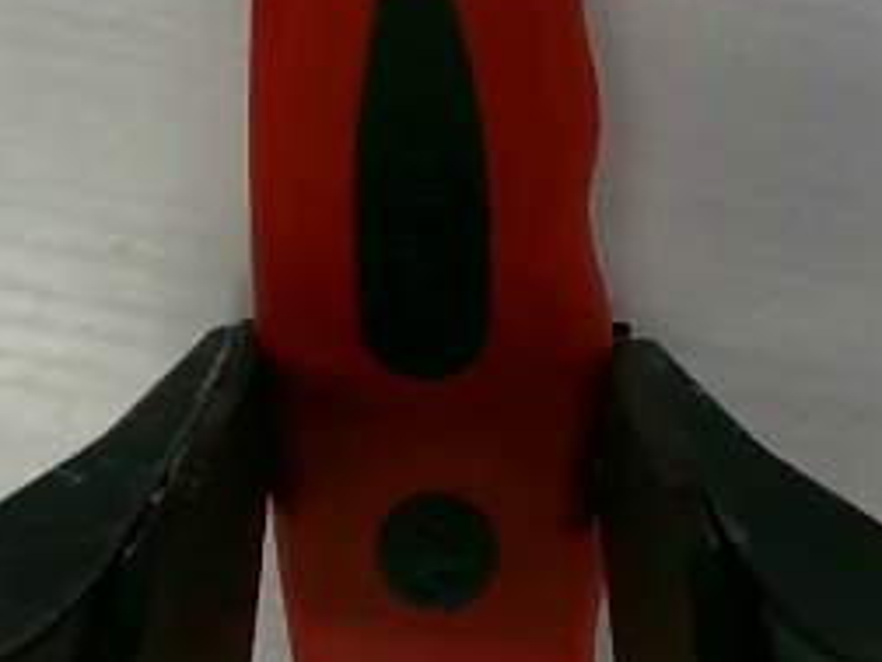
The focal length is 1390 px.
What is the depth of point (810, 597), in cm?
7.7
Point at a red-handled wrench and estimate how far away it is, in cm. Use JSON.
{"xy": [425, 92], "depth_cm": 12.6}
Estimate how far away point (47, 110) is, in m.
0.140
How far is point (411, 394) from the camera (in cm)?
13.4
